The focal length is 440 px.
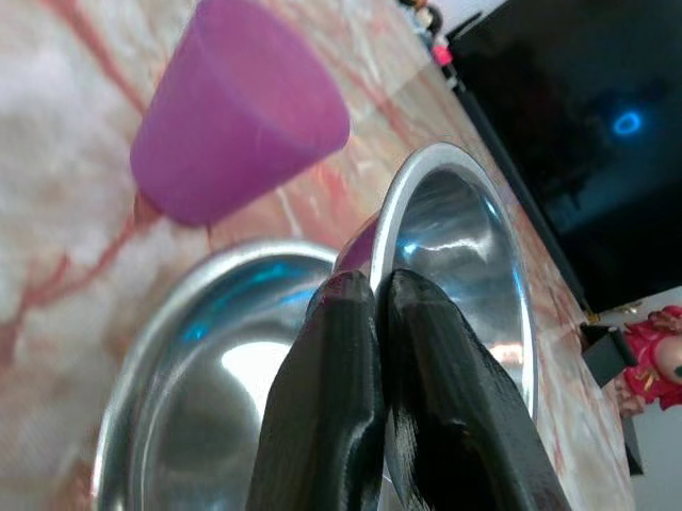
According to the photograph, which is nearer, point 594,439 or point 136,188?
point 136,188

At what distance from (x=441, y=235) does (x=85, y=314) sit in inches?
5.34

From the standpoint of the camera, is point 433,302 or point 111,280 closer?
point 433,302

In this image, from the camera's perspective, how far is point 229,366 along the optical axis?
17.8 cm

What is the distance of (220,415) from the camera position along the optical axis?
165mm

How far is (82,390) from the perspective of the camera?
0.141 meters

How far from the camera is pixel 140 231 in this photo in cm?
18.4

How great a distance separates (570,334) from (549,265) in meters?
0.147

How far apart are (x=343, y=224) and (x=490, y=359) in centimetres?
24.1

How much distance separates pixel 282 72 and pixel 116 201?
0.089m

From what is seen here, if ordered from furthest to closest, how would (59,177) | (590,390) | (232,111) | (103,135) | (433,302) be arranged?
(590,390)
(103,135)
(59,177)
(232,111)
(433,302)

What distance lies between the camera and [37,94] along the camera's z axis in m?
0.178

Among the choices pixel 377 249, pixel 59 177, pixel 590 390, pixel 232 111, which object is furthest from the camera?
pixel 590 390

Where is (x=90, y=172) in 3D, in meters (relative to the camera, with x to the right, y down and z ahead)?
(-0.108, -0.035, 0.180)

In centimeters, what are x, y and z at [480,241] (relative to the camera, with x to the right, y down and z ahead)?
(5.5, -0.6, 17.8)

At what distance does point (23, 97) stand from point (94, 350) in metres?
0.109

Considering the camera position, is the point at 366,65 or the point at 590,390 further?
the point at 590,390

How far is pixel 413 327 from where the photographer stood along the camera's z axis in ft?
0.238

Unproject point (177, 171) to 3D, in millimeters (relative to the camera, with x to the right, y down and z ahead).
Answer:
(-68, -34, 174)

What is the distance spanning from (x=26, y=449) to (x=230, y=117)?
0.119 metres

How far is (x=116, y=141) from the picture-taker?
0.645 feet

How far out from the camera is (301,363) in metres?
0.066

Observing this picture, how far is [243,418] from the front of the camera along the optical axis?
170mm
